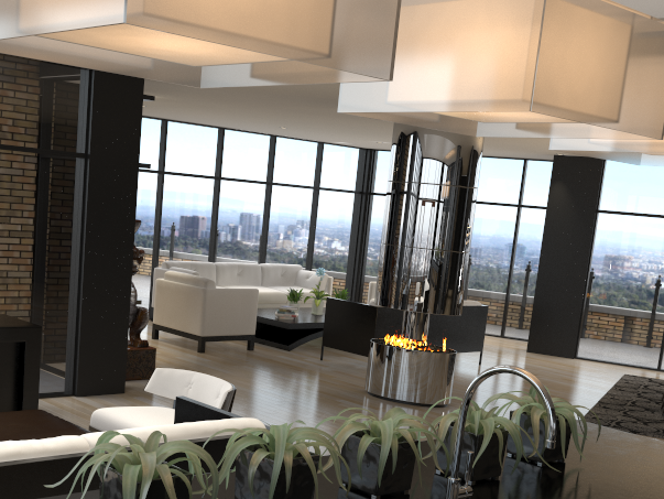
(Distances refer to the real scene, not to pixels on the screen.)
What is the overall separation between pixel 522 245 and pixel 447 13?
13.4 metres

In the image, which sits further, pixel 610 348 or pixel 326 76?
pixel 610 348

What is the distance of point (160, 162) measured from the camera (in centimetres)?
1340

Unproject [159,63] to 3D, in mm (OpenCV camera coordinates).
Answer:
(-354, -376, 2027)

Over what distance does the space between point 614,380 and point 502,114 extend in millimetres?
10320

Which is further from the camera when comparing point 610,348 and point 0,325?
point 610,348

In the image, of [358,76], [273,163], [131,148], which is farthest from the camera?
[273,163]

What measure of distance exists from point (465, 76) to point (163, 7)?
0.91m

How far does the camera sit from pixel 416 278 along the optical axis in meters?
9.21

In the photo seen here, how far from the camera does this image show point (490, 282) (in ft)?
50.7

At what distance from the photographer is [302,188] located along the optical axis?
15301mm

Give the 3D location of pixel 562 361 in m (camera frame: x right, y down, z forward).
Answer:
(3.10, 1.53, 13.28)

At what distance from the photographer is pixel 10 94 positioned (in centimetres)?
761

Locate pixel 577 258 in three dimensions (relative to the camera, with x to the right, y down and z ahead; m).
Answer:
(3.34, 0.14, 13.65)

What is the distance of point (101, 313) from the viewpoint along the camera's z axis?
8.23 metres

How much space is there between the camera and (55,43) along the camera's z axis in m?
1.86

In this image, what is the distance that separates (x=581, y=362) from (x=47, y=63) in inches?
333

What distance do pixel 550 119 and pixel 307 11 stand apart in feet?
3.40

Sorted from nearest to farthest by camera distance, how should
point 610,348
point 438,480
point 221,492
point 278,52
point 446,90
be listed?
point 278,52 → point 446,90 → point 221,492 → point 438,480 → point 610,348

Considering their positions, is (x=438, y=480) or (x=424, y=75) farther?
(x=438, y=480)

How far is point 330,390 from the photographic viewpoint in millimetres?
9594

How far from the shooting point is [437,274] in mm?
9164

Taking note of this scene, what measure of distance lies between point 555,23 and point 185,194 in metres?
12.0
